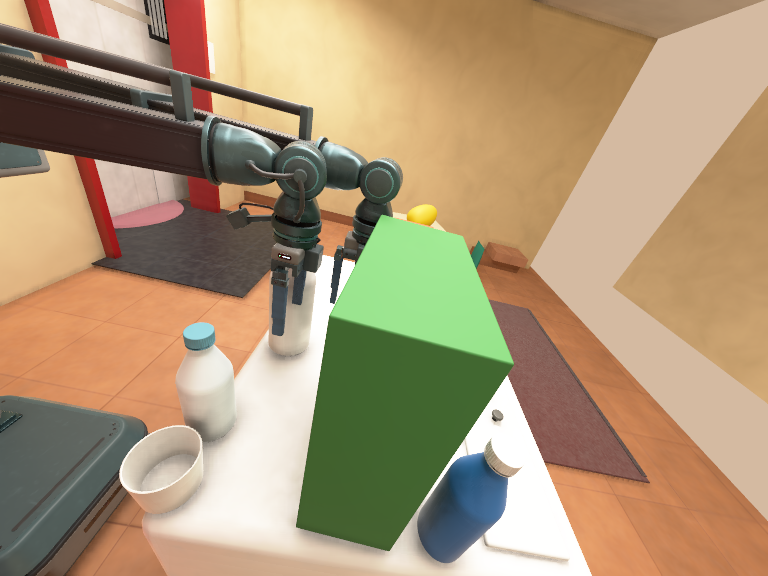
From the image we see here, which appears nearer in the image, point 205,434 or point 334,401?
point 334,401

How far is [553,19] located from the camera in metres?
2.76

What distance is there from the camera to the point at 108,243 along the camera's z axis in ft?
6.57

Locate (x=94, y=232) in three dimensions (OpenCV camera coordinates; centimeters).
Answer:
(-206.1, -39.5, 193.7)

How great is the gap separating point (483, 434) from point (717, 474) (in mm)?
2342

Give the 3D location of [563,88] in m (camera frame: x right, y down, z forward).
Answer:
(1.996, -2.219, 3.025)

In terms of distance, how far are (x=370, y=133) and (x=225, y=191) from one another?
6.342 feet

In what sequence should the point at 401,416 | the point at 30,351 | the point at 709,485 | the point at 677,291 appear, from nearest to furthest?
the point at 401,416, the point at 30,351, the point at 709,485, the point at 677,291

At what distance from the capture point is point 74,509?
78.0cm

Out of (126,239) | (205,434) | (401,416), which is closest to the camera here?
(401,416)

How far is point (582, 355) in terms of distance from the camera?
2.45 meters

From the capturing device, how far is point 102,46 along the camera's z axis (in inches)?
85.37

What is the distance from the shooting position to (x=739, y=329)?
277.1 centimetres

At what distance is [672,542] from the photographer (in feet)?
4.19

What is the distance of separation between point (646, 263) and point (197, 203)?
19.604 feet

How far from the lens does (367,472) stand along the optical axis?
27.2 centimetres

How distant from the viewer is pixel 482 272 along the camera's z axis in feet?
11.78

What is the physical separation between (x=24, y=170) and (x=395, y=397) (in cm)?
94.5

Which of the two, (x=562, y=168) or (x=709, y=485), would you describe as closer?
(x=709, y=485)

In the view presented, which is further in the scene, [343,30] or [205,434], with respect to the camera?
[343,30]

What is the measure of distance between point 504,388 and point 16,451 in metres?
1.43

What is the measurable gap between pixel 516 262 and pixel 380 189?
3722 millimetres

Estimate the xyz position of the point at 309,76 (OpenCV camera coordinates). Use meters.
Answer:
(-0.854, -2.423, 3.117)
